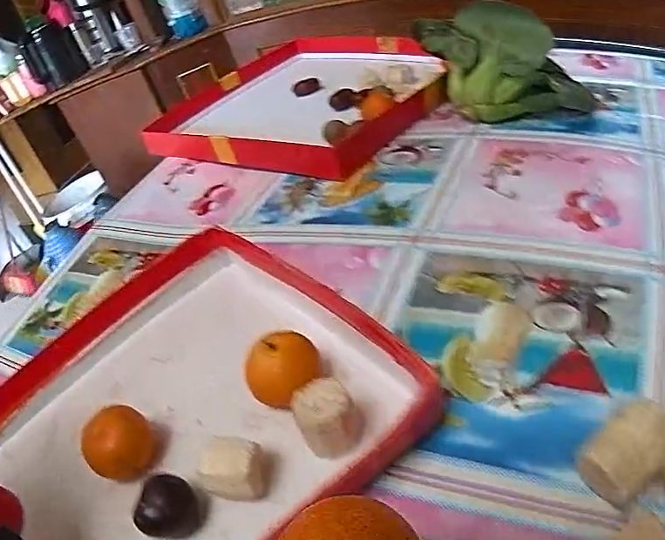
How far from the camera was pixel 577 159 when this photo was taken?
35.5 centimetres

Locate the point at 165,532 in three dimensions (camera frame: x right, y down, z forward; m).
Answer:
(-0.070, 0.103, 0.191)

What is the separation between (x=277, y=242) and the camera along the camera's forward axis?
1.176ft

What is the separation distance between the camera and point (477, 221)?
0.321 m

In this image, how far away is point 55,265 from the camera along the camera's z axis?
1631 millimetres

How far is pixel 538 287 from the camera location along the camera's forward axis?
26.4 cm

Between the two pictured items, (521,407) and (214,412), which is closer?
(521,407)

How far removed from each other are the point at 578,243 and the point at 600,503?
15.9 cm

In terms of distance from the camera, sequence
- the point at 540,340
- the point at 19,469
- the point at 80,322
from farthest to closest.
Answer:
the point at 80,322, the point at 19,469, the point at 540,340

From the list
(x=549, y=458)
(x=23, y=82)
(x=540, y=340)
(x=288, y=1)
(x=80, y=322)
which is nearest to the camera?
(x=549, y=458)

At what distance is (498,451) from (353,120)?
34.8 cm

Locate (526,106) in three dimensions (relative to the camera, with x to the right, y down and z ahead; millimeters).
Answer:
(155, -143, 413)

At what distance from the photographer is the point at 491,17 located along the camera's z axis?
0.391 meters

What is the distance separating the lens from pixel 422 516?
187 millimetres

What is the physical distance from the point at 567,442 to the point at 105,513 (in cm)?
21.4

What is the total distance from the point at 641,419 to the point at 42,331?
0.385 meters

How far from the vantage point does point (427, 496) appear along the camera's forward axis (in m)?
0.193

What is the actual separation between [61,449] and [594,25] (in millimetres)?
1280

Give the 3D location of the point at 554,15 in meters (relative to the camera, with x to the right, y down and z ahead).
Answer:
(0.488, -0.625, 1.075)

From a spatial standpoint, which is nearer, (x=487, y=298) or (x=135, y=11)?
(x=487, y=298)

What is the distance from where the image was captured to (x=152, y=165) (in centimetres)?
163.6

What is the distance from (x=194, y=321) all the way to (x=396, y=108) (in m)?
0.239

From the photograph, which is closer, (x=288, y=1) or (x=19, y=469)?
(x=19, y=469)
